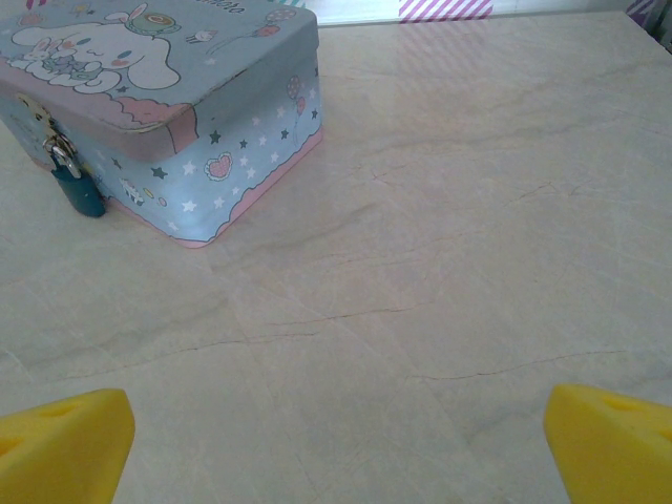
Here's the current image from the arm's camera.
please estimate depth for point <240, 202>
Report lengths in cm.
22.9 cm
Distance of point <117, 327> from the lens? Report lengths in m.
0.191 m
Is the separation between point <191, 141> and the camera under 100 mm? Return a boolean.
false
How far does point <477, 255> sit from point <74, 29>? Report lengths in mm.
253 mm
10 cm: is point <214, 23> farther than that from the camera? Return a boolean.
true
